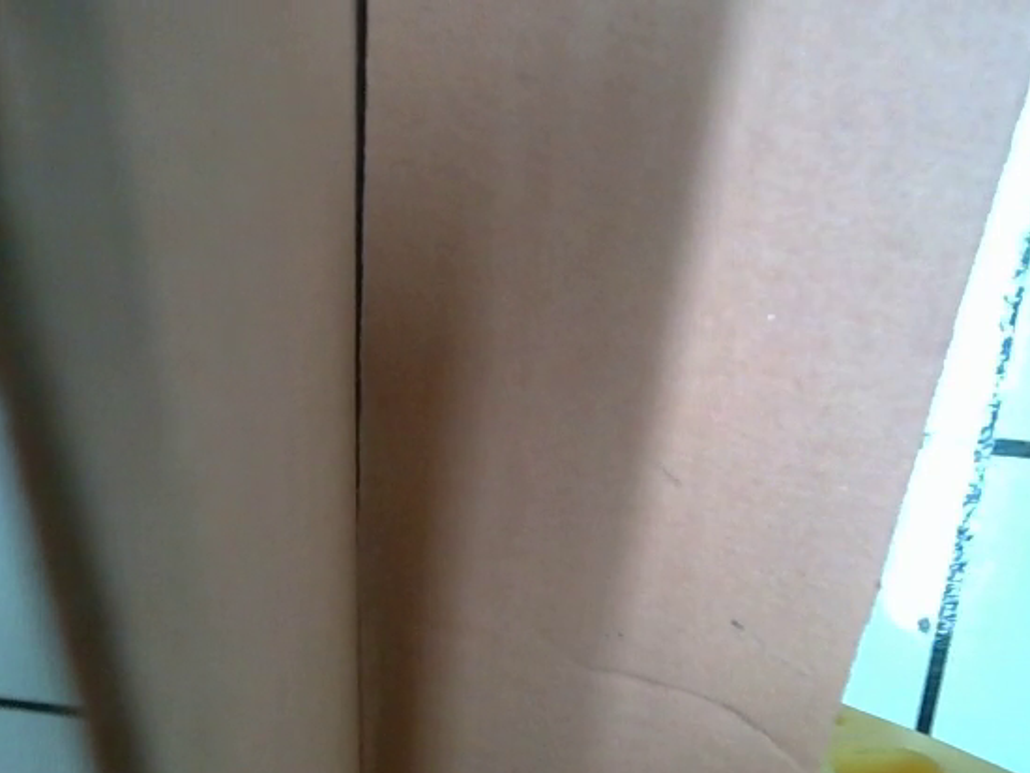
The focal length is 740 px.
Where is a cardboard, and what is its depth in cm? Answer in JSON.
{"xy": [673, 233], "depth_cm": 5.0}
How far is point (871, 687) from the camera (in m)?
0.183
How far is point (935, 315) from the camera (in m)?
0.051
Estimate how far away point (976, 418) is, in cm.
16.6
